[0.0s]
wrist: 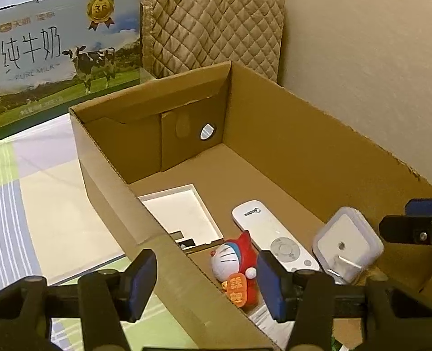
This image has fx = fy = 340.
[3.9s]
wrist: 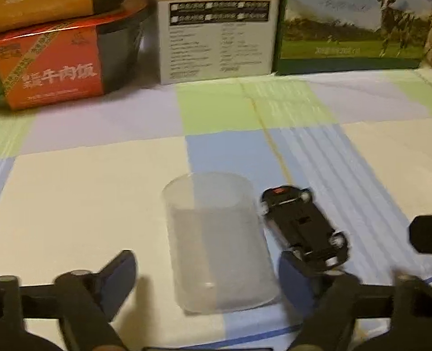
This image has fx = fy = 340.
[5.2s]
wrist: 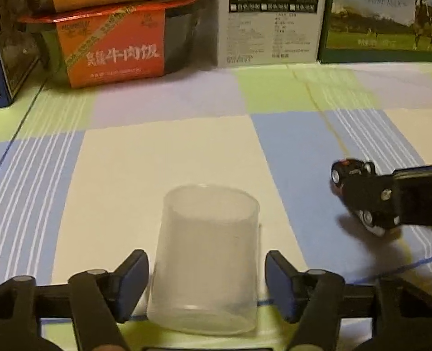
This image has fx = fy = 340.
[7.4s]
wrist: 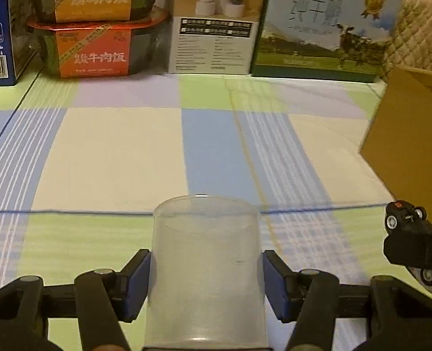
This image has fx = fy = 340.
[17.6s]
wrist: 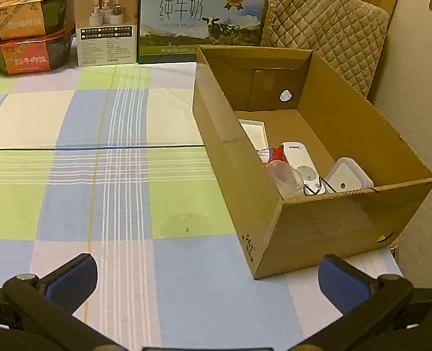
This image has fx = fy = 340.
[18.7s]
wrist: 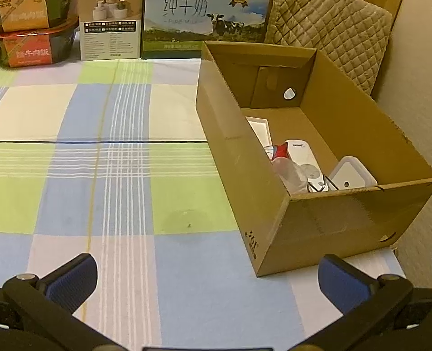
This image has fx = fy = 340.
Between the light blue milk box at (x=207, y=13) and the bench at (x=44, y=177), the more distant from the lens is the light blue milk box.
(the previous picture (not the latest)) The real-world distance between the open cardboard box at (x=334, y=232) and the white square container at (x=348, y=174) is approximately 13.5 centimeters.
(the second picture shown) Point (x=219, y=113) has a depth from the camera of 30.8 centimeters.
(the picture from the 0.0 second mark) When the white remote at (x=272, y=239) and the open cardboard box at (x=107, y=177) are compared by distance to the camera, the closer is the open cardboard box.
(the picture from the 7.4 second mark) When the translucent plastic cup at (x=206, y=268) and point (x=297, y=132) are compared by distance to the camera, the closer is the translucent plastic cup at (x=206, y=268).
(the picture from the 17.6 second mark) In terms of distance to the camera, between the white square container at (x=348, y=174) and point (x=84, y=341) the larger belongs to the white square container at (x=348, y=174).
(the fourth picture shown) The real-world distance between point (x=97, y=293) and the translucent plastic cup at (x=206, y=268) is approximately 5.4 centimeters.
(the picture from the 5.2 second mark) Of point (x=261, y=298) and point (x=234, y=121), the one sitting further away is point (x=234, y=121).
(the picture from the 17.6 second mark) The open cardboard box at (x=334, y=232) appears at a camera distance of 34.0 centimeters.
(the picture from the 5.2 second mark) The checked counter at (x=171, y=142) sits 26.7 centimeters from the camera.
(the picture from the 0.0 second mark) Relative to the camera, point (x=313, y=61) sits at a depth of 87.7 centimeters.
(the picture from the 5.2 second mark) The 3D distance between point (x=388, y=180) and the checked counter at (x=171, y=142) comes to 16.7 centimeters.
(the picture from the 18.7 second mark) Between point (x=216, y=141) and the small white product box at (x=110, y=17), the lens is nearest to point (x=216, y=141).
